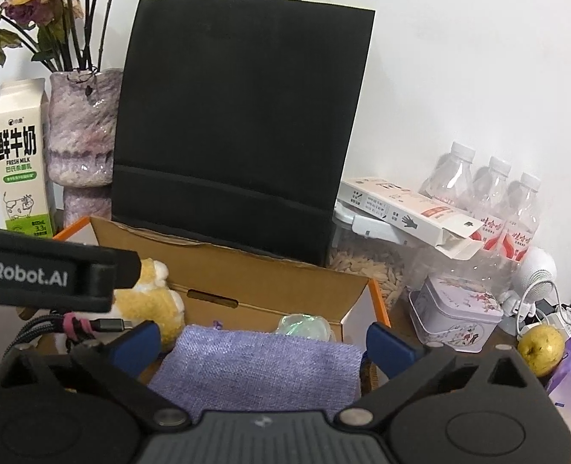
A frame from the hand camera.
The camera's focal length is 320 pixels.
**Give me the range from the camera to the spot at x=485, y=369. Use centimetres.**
Around 6.8 centimeters

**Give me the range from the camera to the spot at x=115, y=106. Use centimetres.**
Around 31.3 centimeters

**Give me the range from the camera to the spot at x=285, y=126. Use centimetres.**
Around 28.4 centimeters

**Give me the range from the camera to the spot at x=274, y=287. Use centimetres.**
Around 33.1 centimeters

